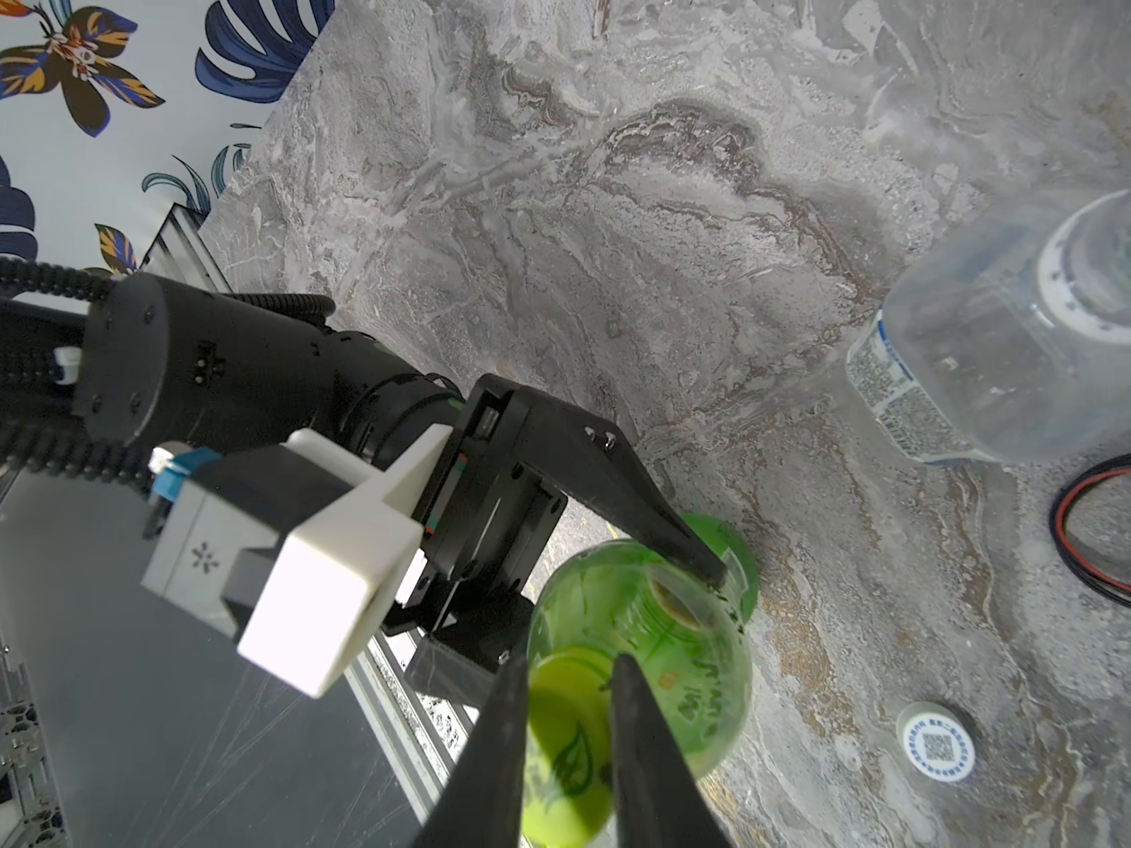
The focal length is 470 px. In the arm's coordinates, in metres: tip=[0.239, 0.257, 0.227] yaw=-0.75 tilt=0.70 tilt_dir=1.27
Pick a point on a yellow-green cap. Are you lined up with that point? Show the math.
Yellow-green cap: pixel (567, 793)
Going straight down, the gripper lands at: (580, 681)
Offset right in the image ≈ 0.000 m
Offset up in the image ≈ -0.016 m
Image right, in the arm's axes = (cos(yaw), sin(yaw)) = (cos(-0.75), sin(-0.75)) = (0.732, -0.682)
Image up, in the arm's axes = (-sin(yaw), cos(yaw)) = (0.682, 0.732)
Move = offset right × image right + offset up × image up = 0.000 × (0.732, -0.682) + (-0.016) × (0.682, 0.732) = (-0.011, -0.012) m
Goal = tip + move = (0.239, 0.257) + (-0.011, -0.012) = (0.228, 0.245) m
Distance to move = √((-0.011)² + (-0.012)²) = 0.016 m
Lined up (within 0.02 m)? 0.016 < 0.02, so yes
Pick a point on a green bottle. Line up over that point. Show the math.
Green bottle: pixel (619, 602)
Going straight down, the gripper lands at: (580, 681)
Offset right in the image ≈ 0.000 m
Offset up in the image ≈ 0.008 m
Image right, in the arm's axes = (cos(yaw), sin(yaw)) = (cos(-0.75), sin(-0.75)) = (0.732, -0.682)
Image up, in the arm's axes = (-sin(yaw), cos(yaw)) = (0.682, 0.732)
Move = offset right × image right + offset up × image up = 0.000 × (0.732, -0.682) + 0.008 × (0.682, 0.732) = (0.005, 0.006) m
Goal = tip + move = (0.239, 0.257) + (0.005, 0.006) = (0.244, 0.263) m
Distance to move = √(0.005² + 0.006²) = 0.008 m
Lined up to begin with (within 0.02 m)? 0.008 < 0.02, so yes
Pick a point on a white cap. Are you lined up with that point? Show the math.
White cap: pixel (935, 740)
Going straight down, the gripper lands at: (580, 681)
Offset right in the image ≈ 0.115 m
Offset up in the image ≈ -0.076 m
Image right, in the arm's axes = (cos(yaw), sin(yaw)) = (cos(-0.75), sin(-0.75)) = (0.732, -0.682)
Image up, in the arm's axes = (-sin(yaw), cos(yaw)) = (0.682, 0.732)
Move = offset right × image right + offset up × image up = 0.115 × (0.732, -0.682) + (-0.076) × (0.682, 0.732) = (0.032, -0.134) m
Goal = tip + move = (0.239, 0.257) + (0.032, -0.134) = (0.271, 0.123) m
Distance to move = √(0.032² + (-0.134)²) = 0.138 m
Lined up (within 0.02 m)? 0.138 ≥ 0.02, so no
